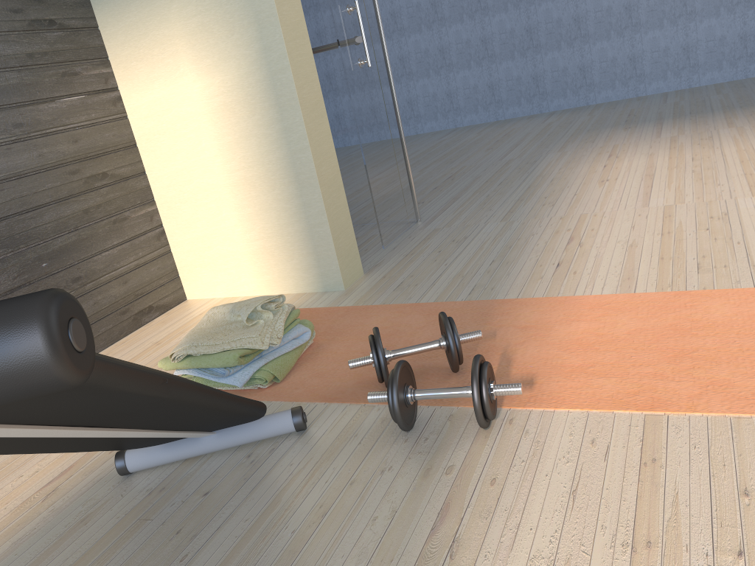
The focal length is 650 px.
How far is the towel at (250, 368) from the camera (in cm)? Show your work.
Edge pixels: (181, 376), (307, 327)
Real span ≈ 46.3 cm
Apparent span = √((307 − 181)² + (376 − 327)²) = 135 px
Distance = focal length × real span / apparent span = 650 × 46.3 / 135 = 222.9 cm
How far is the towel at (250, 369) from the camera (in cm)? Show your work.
Edge pixels: (183, 377), (310, 327)
Real span ≈ 46.0 cm
Apparent span = √((310 − 183)² + (377 − 327)²) = 136 px
Distance = focal length × real span / apparent span = 650 × 46.0 / 136 = 219.9 cm
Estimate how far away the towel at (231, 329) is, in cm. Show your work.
Edge pixels: (172, 351), (282, 334)
Real span ≈ 37.2 cm
Apparent span = √((282 − 172)² + (351 − 334)²) = 111 px
Distance = focal length × real span / apparent span = 650 × 37.2 / 111 = 217.8 cm
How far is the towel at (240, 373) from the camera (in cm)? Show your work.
Edge pixels: (177, 375), (311, 323)
Real span ≈ 48.8 cm
Apparent span = √((311 − 177)² + (375 − 323)²) = 144 px
Distance = focal length × real span / apparent span = 650 × 48.8 / 144 = 220.3 cm
